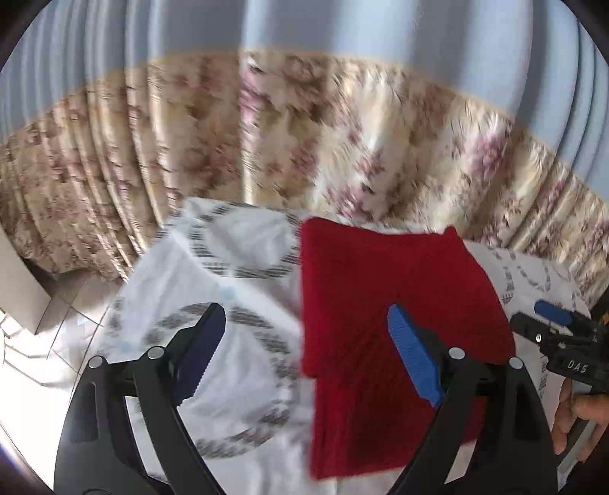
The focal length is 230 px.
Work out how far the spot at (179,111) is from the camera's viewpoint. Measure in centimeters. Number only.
35.9
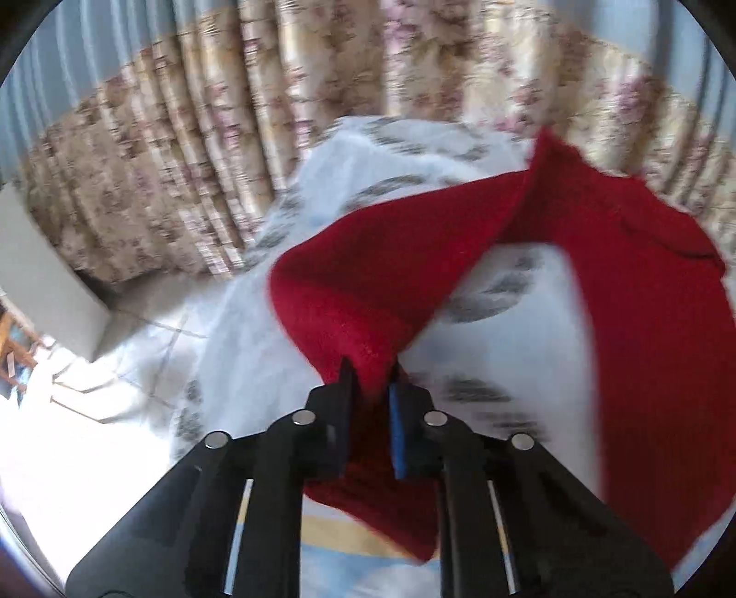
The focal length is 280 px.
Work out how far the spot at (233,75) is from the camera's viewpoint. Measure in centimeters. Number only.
40.1
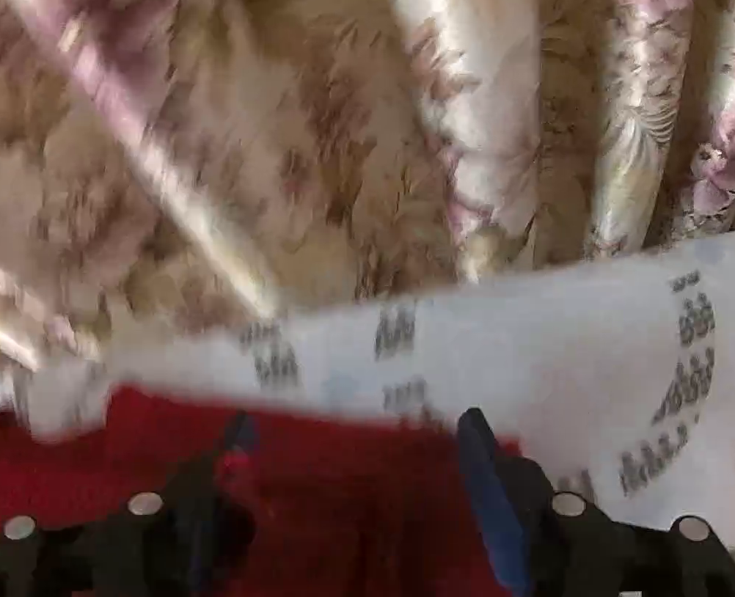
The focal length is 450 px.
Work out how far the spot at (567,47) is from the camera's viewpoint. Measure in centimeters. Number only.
28.0
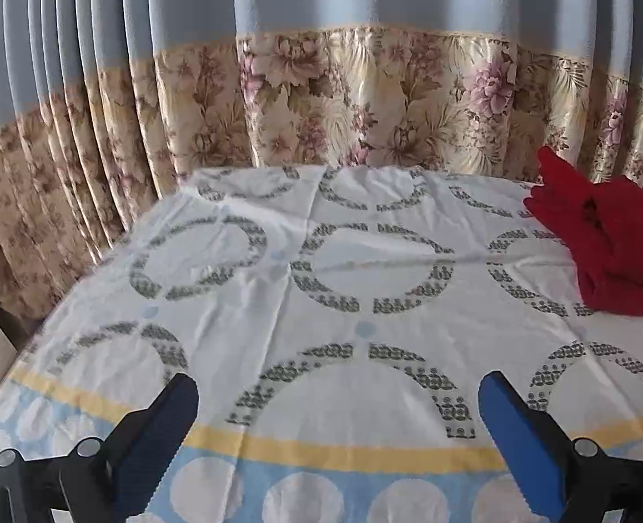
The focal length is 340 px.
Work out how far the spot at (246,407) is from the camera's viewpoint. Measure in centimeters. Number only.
21.8
